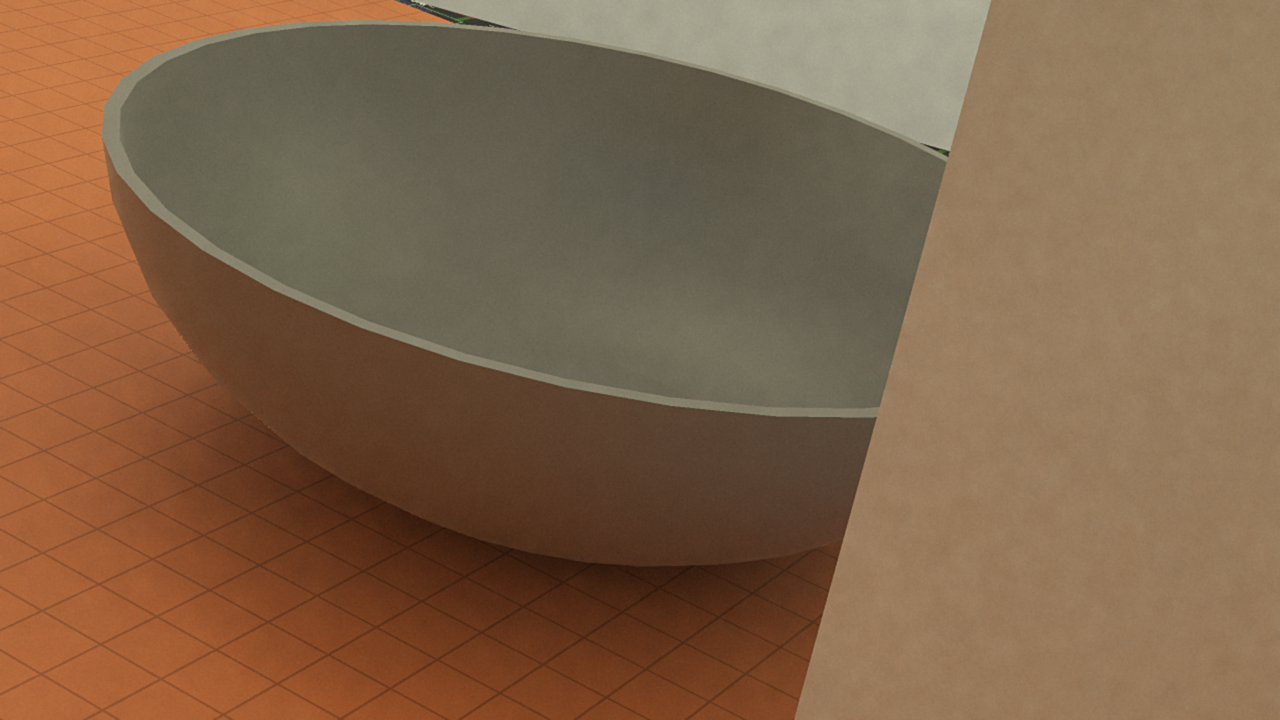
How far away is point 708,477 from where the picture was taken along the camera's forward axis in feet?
1.131

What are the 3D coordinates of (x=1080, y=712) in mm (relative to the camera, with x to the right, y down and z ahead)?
(39, 31, 197)

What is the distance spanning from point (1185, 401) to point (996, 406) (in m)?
0.021

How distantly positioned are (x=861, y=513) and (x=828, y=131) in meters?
0.286

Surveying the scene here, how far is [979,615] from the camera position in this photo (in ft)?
0.673

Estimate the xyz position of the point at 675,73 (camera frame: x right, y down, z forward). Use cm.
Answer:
(0.8, -6.5, 50.2)

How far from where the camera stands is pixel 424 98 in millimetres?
491

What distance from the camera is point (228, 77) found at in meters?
0.453

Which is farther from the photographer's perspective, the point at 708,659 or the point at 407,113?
the point at 407,113

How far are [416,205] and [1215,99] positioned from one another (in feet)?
1.055

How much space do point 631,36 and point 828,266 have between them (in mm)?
3534

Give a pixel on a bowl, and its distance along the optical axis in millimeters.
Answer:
[534,267], 491 millimeters

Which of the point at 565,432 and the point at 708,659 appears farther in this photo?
the point at 708,659

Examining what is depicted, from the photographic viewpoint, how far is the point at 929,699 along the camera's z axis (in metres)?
0.211

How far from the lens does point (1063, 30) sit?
190 mm

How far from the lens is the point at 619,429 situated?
0.337 metres

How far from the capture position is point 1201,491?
0.605ft
